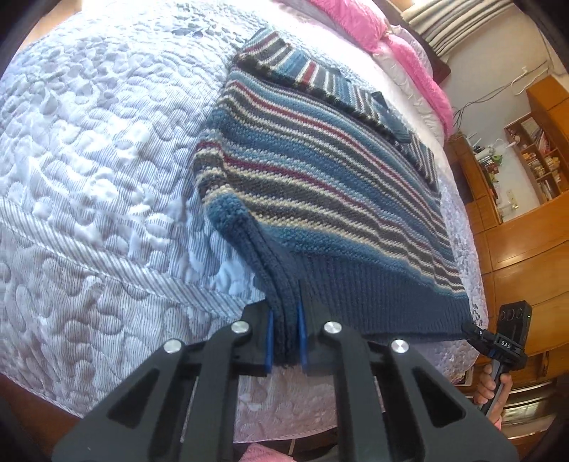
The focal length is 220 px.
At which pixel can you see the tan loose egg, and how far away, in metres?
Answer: Not in frame
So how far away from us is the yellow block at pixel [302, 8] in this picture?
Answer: Can't see any yellow block
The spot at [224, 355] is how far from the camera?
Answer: 0.060m
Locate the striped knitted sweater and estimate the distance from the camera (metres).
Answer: [320, 185], 0.221m
